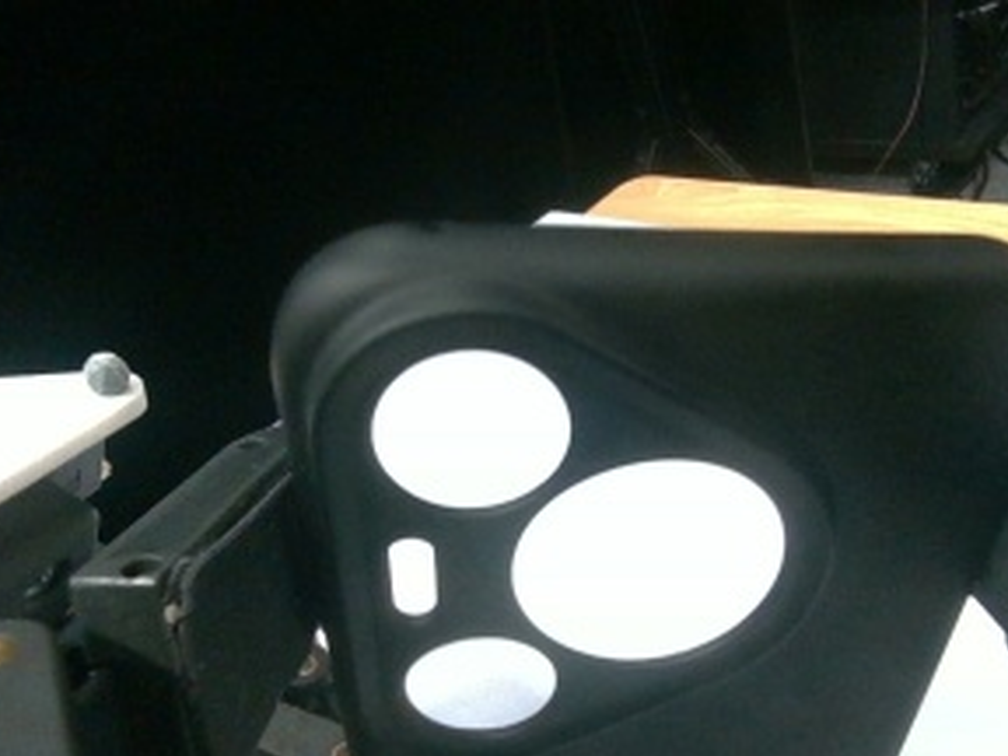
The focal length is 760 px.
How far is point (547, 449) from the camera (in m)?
0.073
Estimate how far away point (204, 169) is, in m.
0.924
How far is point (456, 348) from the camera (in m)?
0.067
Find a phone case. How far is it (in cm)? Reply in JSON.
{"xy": [673, 526], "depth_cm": 7.8}
